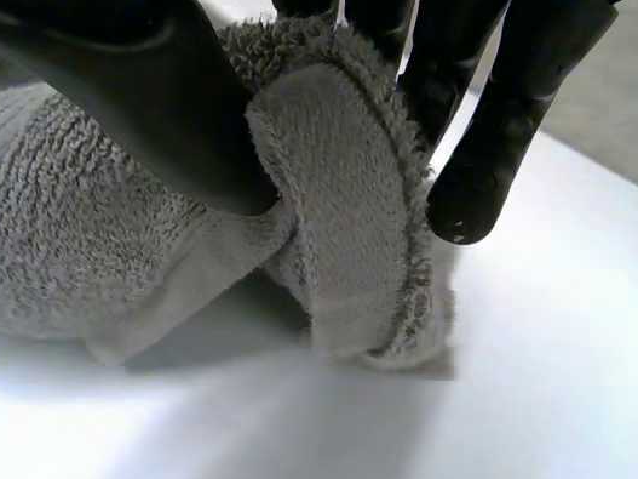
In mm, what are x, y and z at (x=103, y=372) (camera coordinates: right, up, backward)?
(-87, -54, -190)

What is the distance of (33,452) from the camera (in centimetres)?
16.5

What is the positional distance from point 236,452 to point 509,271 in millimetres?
232

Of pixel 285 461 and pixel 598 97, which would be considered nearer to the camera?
pixel 285 461

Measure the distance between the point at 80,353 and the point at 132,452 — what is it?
47 millimetres

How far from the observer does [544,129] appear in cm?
58.8

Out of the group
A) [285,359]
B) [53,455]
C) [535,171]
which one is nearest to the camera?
[53,455]

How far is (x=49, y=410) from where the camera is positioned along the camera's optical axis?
17.5 centimetres

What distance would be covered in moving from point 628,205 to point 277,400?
0.462 meters

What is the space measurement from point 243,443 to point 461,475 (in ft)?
0.325

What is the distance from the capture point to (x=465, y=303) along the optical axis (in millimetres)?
293

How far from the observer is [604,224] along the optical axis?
0.445 meters

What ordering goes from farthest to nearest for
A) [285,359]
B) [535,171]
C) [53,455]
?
[535,171], [285,359], [53,455]

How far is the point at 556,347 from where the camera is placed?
0.952ft

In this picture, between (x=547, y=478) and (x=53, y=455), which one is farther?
(x=547, y=478)

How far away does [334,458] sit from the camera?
0.646ft

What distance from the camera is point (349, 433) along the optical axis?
20.6 centimetres

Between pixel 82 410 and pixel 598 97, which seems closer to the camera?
pixel 82 410

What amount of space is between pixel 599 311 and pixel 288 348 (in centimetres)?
24.1

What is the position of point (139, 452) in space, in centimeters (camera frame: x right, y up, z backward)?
(-6.7, -7.9, -17.5)

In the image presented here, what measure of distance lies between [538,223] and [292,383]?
0.942ft

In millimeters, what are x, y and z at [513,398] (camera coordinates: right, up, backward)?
(102, -83, -249)

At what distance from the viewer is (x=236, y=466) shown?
182mm
